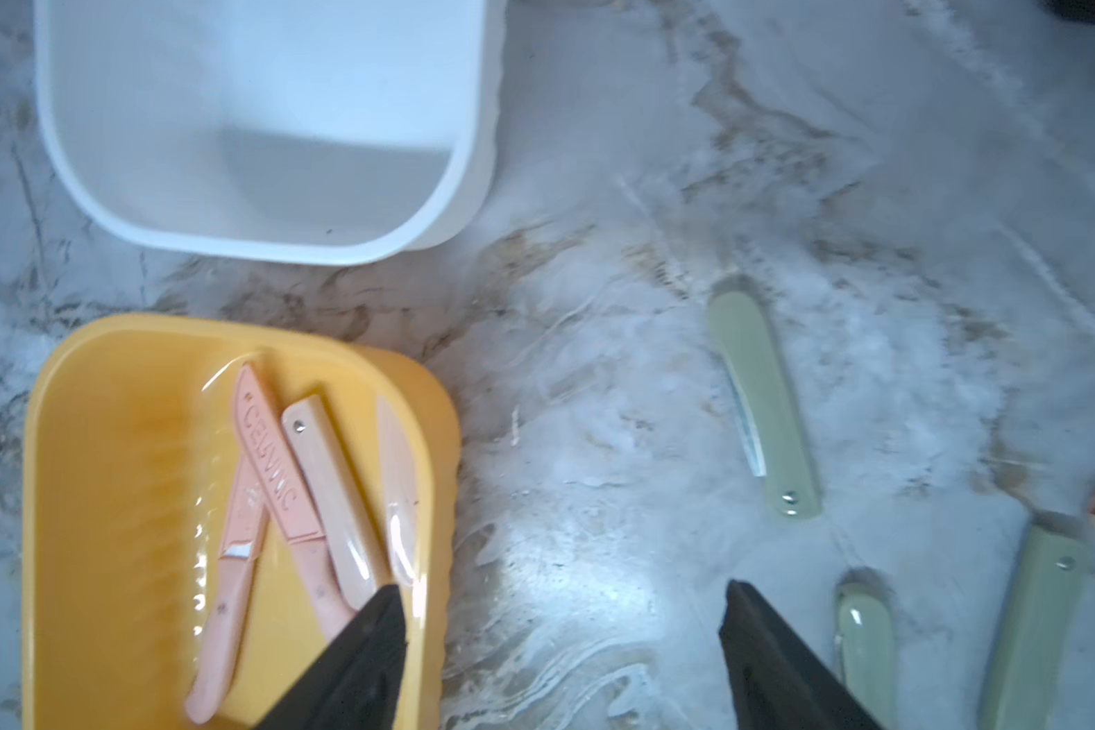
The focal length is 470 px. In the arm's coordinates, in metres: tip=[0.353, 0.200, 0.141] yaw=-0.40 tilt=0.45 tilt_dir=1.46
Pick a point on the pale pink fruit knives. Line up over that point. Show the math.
Pale pink fruit knives: pixel (268, 463)
Going straight down, the gripper lands at: (606, 450)
Error right in the image ≈ -0.162 m
Error up in the image ≈ -0.008 m
Image right, in the arm's axes = (cos(yaw), sin(yaw)) = (cos(-0.40), sin(-0.40)) = (0.921, -0.389)
Image up, in the arm's axes = (-sin(yaw), cos(yaw)) = (0.389, 0.921)
Move = error right × image right + error up × image up = -0.162 × (0.921, -0.389) + (-0.008) × (0.389, 0.921) = (-0.152, 0.056) m
Target = tip + move = (0.353, 0.200) + (-0.152, 0.056) = (0.201, 0.256) m
Distance to move = √((-0.152)² + 0.056²) = 0.162 m
Lined up before moving (within 0.02 m)? 0.162 ≥ 0.02, so no
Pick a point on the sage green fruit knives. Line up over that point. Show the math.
Sage green fruit knives: pixel (764, 405)
Going straight down, the gripper lands at: (606, 450)
Error right in the image ≈ 0.067 m
Error up in the image ≈ 0.023 m
Image right, in the arm's axes = (cos(yaw), sin(yaw)) = (cos(-0.40), sin(-0.40)) = (0.921, -0.389)
Image up, in the arm's axes = (-sin(yaw), cos(yaw)) = (0.389, 0.921)
Move = error right × image right + error up × image up = 0.067 × (0.921, -0.389) + 0.023 × (0.389, 0.921) = (0.071, -0.005) m
Target = tip + move = (0.353, 0.200) + (0.071, -0.005) = (0.424, 0.195) m
Distance to move = √(0.071² + (-0.005)²) = 0.071 m
Lined up before moving (within 0.02 m)? 0.071 ≥ 0.02, so no
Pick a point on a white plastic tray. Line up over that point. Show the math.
White plastic tray: pixel (235, 73)
Going straight down, the gripper lands at: (606, 450)
Error right in the image ≈ -0.182 m
Error up in the image ≈ 0.168 m
Image right, in the arm's axes = (cos(yaw), sin(yaw)) = (cos(-0.40), sin(-0.40)) = (0.921, -0.389)
Image up, in the arm's axes = (-sin(yaw), cos(yaw)) = (0.389, 0.921)
Move = error right × image right + error up × image up = -0.182 × (0.921, -0.389) + 0.168 × (0.389, 0.921) = (-0.102, 0.226) m
Target = tip + move = (0.353, 0.200) + (-0.102, 0.226) = (0.251, 0.426) m
Distance to move = √((-0.102)² + 0.226²) = 0.248 m
Lined up before moving (within 0.02 m)? 0.248 ≥ 0.02, so no
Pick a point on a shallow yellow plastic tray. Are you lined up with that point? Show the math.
Shallow yellow plastic tray: pixel (105, 506)
Going straight down, the gripper lands at: (606, 450)
Error right in the image ≈ -0.219 m
Error up in the image ≈ -0.022 m
Image right, in the arm's axes = (cos(yaw), sin(yaw)) = (cos(-0.40), sin(-0.40)) = (0.921, -0.389)
Image up, in the arm's axes = (-sin(yaw), cos(yaw)) = (0.389, 0.921)
Move = error right × image right + error up × image up = -0.219 × (0.921, -0.389) + (-0.022) × (0.389, 0.921) = (-0.210, 0.065) m
Target = tip + move = (0.353, 0.200) + (-0.210, 0.065) = (0.143, 0.265) m
Distance to move = √((-0.210)² + 0.065²) = 0.220 m
Lined up (within 0.02 m)? 0.220 ≥ 0.02, so no
